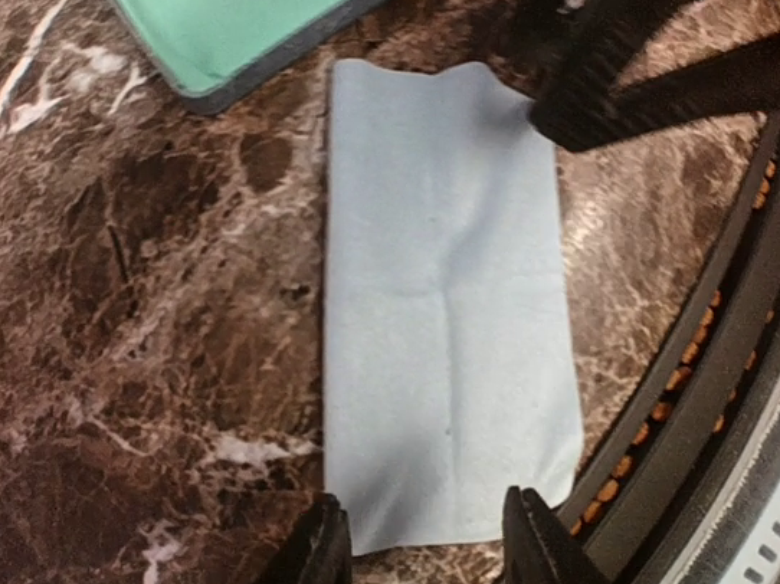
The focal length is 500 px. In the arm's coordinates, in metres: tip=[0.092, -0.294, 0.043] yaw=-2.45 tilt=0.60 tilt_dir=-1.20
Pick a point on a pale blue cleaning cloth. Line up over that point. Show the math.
Pale blue cleaning cloth: pixel (452, 403)
Where the gripper would land: (401, 469)
Gap right in the picture ~ 0.015 m
Gap up in the picture ~ 0.018 m
Picture right, in the arm's axes = (cos(yaw), sin(yaw)) = (cos(-2.45), sin(-2.45)) = (-0.770, -0.638)
Picture up, in the arm's axes = (-sin(yaw), cos(yaw)) = (0.638, -0.770)
Move = gap right * picture right + gap up * picture up = 0.015 * (-0.770, -0.638) + 0.018 * (0.638, -0.770) = (0.000, -0.023) m
Goal = tip + move = (0.092, -0.294) + (0.000, -0.023) = (0.092, -0.317) m
Length of the move = sqrt(0.000**2 + (-0.023)**2) = 0.023 m
Lined up before moving (within 0.02 m)? 0.023 >= 0.02, so no
